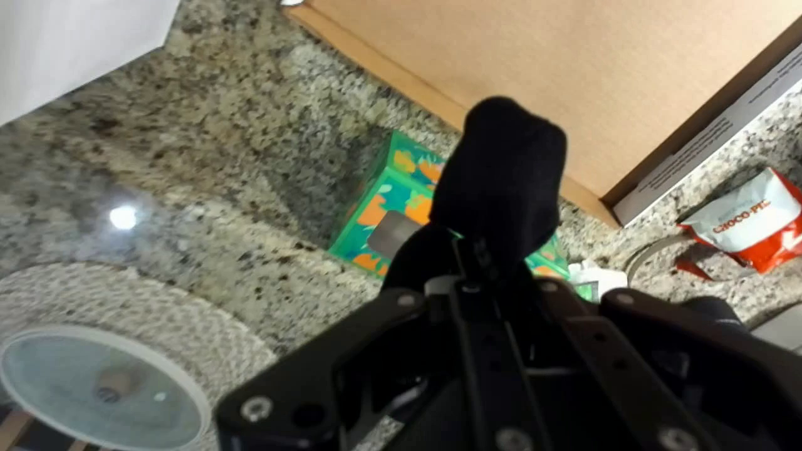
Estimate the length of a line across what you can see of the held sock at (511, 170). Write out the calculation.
Physical size: about 4.1 cm
Edge pixels: (482, 238), (536, 115)
Size in pixels = sqrt((536 - 482)^2 + (238 - 115)^2) = 134 px
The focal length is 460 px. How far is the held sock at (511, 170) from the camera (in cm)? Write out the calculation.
Distance = focal length * physical size / size in pixels = 460 * 4.1 / 134 = 14.1 cm
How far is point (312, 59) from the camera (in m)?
0.45
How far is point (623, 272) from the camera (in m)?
0.58
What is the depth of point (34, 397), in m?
0.57
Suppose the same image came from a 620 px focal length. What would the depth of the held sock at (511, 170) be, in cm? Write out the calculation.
Distance = focal length * physical size / size in pixels = 620 * 4.1 / 134 = 19.0 cm
